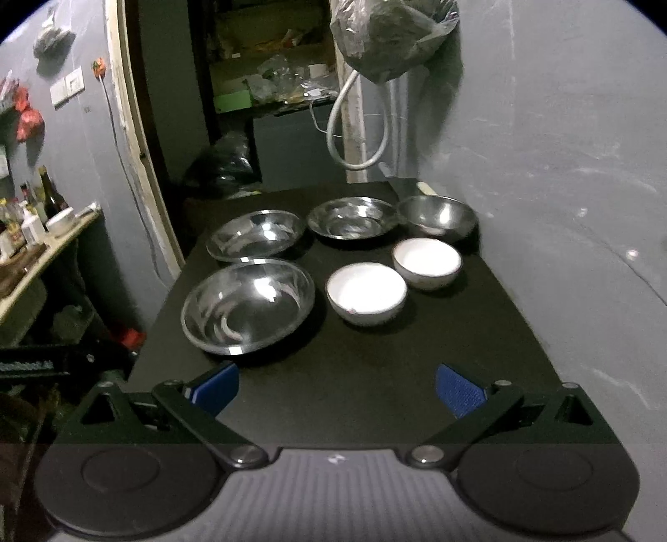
How far is the small steel bowl at pixel <437, 217> to the steel plate at pixel <255, 236>? Measure in inches.
They're about 12.4 inches apart.

ok so the steel plate at pixel <255, 236> and the point at <202, 307>, which one is further away from the camera in this shot
The steel plate at pixel <255, 236> sits farther back.

Which one is farther, camera-wise: the small steel bowl at pixel <437, 217> or the point at <397, 154>?
The point at <397, 154> is deeper.

For this image, determine the depth of the point at <375, 408>. Measure in inches.
The camera is 10.4 inches from the point at <375, 408>.

Estimate how far from the lens the point at <213, 52> is. Measure in inches.
It's about 58.8 inches away.

